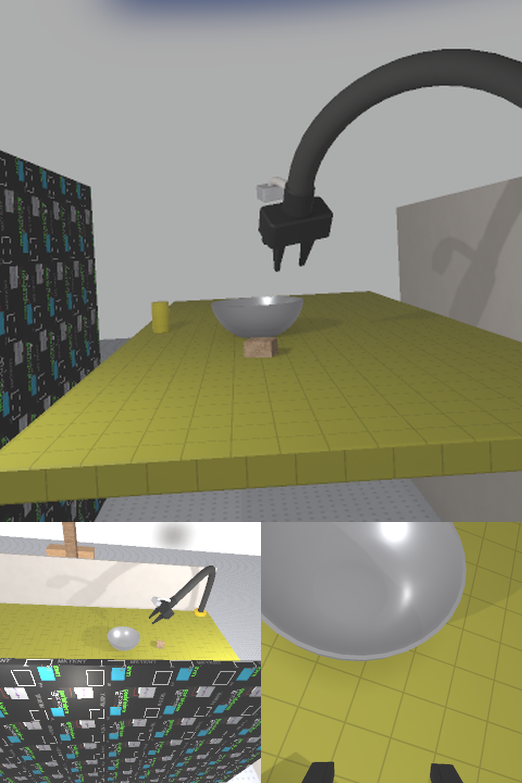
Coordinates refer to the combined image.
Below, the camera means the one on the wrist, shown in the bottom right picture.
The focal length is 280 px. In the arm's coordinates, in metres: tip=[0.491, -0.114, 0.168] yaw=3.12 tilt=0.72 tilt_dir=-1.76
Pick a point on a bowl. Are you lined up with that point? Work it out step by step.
Bowl: at (351, 583)
Where the gripper would land if lowered straight down: (354, 756)
Gap right in the image: about -0.010 m
Gap up in the image: about 0.160 m
Image right, in the arm's axes = (cos(yaw), sin(yaw)) = (cos(3.12), sin(3.12)) = (-1.000, 0.022)
Image up, in the arm's axes = (-sin(yaw), cos(yaw)) = (-0.022, -1.000)
Move = gap right * image right + gap up * image up = -0.010 * (-1.000, 0.022) + 0.160 * (-0.022, -1.000) = (0.006, -0.160) m
Target = tip + move = (0.491, -0.114) + (0.006, -0.160) = (0.497, -0.274) m
Length of the move = sqrt(0.006^2 + (-0.160)^2) = 0.160 m
Lined up (within 0.02 m)? 0.160 >= 0.02, so no
